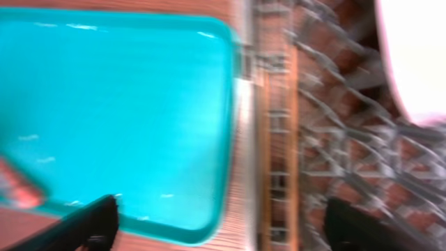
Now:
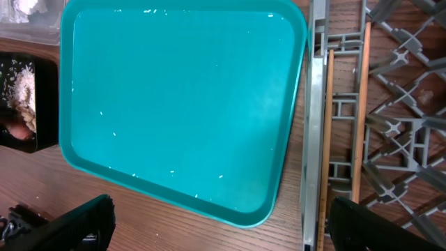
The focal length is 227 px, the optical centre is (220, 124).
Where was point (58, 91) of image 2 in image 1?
out of view
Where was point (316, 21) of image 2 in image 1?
[244, 46]
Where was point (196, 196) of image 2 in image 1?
[146, 218]
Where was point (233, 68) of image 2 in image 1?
[175, 86]
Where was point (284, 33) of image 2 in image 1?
[222, 51]
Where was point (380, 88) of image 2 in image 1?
[308, 103]
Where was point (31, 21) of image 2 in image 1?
out of view
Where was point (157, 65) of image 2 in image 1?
[94, 82]
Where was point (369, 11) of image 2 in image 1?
[296, 36]
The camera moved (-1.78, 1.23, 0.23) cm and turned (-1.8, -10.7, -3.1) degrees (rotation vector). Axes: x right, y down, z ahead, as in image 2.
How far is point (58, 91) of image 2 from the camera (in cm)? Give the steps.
Match in image 1: out of view, so can't triangulate
Depth ≈ 44.1 cm
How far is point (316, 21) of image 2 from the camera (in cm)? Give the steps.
Match in image 1: (244, 46)
Lens distortion: small
With the camera's turn undone = (244, 46) rotated by (1.8, 10.7, 3.1) degrees = (293, 37)
Parallax in x = 293 - 316 = -23 px
Pixels from centre = 293 - 220 = 73 px
Depth = (focal length · move right - pixels from centre · move ahead) / parallax = (227 · (-1.78) - 73 · 0.23) / (-23) = (-404.06 - 16.79) / (-23) = -420.85 / (-23) = 18.3 cm
